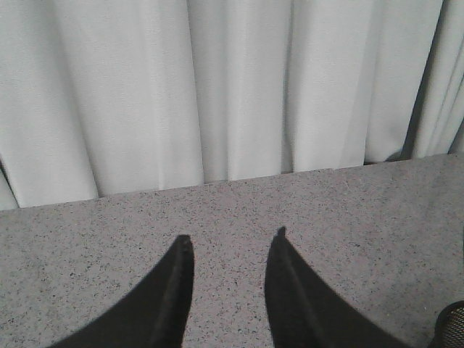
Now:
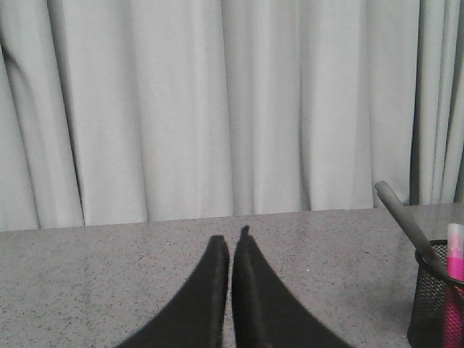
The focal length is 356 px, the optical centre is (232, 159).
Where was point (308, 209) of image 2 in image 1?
[290, 170]
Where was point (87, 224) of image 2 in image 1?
[21, 206]
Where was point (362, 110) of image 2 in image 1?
[369, 56]
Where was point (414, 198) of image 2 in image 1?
[408, 147]
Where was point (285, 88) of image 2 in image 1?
[272, 26]
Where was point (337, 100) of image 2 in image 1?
[340, 43]
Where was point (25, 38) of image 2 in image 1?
out of view
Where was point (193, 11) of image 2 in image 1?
out of view
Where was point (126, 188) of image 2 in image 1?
[63, 162]
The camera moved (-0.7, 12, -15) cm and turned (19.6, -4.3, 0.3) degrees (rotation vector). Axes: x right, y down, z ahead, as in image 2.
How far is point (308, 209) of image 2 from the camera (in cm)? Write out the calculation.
Same point in image 1: (290, 170)
Lens distortion: small
Corrected for the turn = (290, 170) rotated by (-19.6, 4.3, -0.3) degrees = (324, 299)
Parallax in y = 299 - 209 = 90 px
Pixels from centre = 299 - 159 = 140 px
Depth = (focal length × move down - pixels from centre × move ahead) / parallax = (356 × 12 - 140 × (-15)) / 90 = (4272 - (-2100)) / 90 = 6372 / 90 = 70.8 cm
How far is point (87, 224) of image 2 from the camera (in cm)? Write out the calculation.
Same point in image 1: (21, 206)
Lens distortion: small
Corrected for the turn = (21, 206) rotated by (-19.6, 4.3, -0.3) degrees = (36, 337)
Parallax in y = 337 - 224 = 113 px
Pixels from centre = 337 - 159 = 178 px
Depth = (focal length × move down - pixels from centre × move ahead) / parallax = (356 × 12 - 178 × (-15)) / 113 = (4272 - (-2670)) / 113 = 6942 / 113 = 61.4 cm
